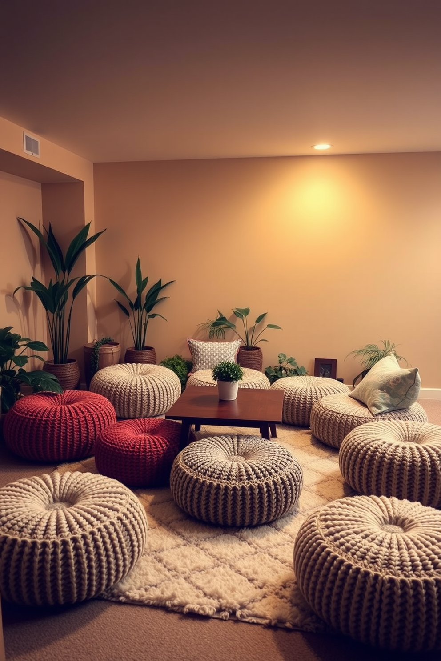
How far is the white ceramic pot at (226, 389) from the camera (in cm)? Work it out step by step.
Edges: (217, 387), (238, 387)
True size ≈ 13.7 cm
Size in pixels = 238 - 217 = 21 px
Focal length ≈ 500 px
Depth = focal length · true size / size in pixels = 500 · 13.7 / 21 = 326.2 cm
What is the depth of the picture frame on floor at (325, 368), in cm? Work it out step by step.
Edges: (313, 368), (336, 368)
True size ≈ 21.6 cm
Size in pixels = 336 - 313 = 23 px
Depth = focal length · true size / size in pixels = 500 · 21.6 / 23 = 469.6 cm
